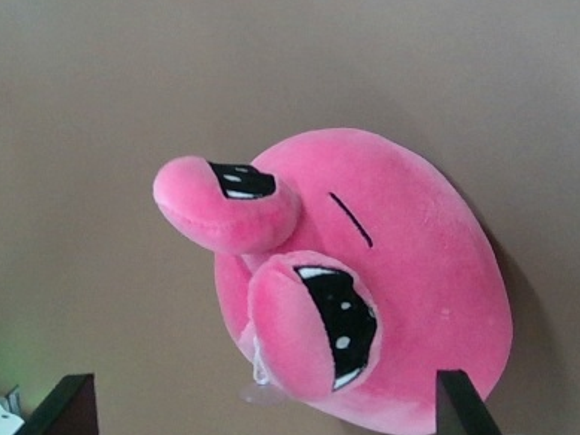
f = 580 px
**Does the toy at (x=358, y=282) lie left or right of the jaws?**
right

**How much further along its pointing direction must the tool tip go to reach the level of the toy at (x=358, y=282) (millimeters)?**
78 mm

